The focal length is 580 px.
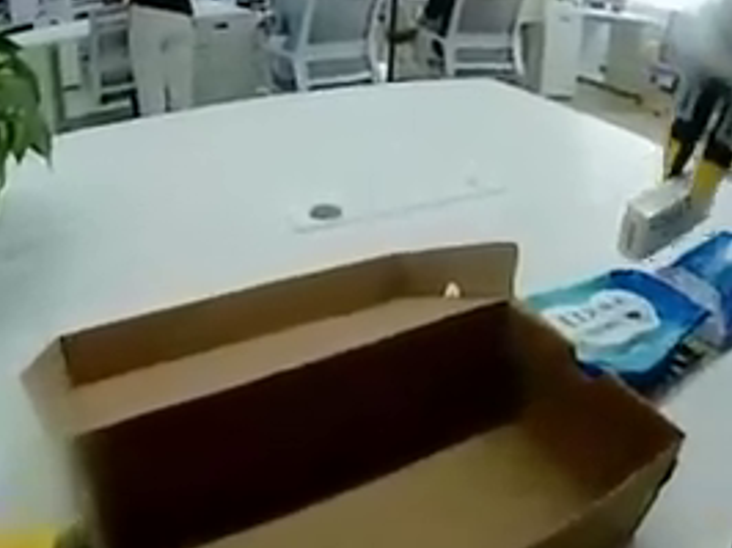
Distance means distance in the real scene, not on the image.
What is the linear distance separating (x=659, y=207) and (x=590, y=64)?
4.651m

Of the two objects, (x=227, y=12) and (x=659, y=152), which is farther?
(x=227, y=12)

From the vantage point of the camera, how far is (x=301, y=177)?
78.8 cm

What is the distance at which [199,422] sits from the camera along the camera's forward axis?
0.299 meters

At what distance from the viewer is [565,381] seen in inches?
13.47

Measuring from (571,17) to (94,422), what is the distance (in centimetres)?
433.0

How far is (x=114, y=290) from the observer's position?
0.546 metres

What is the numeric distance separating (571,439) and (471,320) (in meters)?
0.101

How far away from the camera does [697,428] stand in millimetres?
383

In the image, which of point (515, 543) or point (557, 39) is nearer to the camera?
point (515, 543)

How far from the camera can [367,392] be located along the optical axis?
34.8cm

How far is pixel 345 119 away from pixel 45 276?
2.030 ft

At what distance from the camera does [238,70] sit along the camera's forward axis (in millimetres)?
2977

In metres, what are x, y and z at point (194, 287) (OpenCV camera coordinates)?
(-0.168, 0.014, 0.550)

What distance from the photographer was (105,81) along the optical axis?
2.768 meters

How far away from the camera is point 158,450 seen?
0.957ft

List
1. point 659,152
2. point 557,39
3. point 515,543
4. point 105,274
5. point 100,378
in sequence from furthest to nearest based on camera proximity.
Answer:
point 557,39 > point 659,152 > point 105,274 > point 100,378 > point 515,543

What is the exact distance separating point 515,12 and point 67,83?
2.637 metres

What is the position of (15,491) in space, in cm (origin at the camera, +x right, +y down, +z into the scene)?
(-24.6, 14.9, 33.0)

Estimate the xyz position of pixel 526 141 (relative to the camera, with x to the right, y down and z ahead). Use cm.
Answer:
(27.1, -22.5, 94.2)

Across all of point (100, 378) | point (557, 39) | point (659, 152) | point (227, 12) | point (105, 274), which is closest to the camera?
point (100, 378)

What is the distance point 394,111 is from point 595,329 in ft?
2.481

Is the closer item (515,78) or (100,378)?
(100,378)
